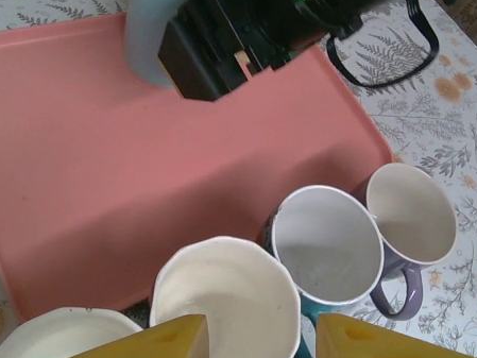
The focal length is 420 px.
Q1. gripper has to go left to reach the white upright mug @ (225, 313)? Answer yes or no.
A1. yes

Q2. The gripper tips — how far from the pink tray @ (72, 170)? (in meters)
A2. 0.291 meters

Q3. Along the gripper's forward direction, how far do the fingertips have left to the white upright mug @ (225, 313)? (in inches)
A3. 5.3 inches

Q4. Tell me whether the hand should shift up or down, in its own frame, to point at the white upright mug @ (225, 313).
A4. down

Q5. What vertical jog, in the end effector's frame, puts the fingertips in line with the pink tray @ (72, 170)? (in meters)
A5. 0.068 meters down

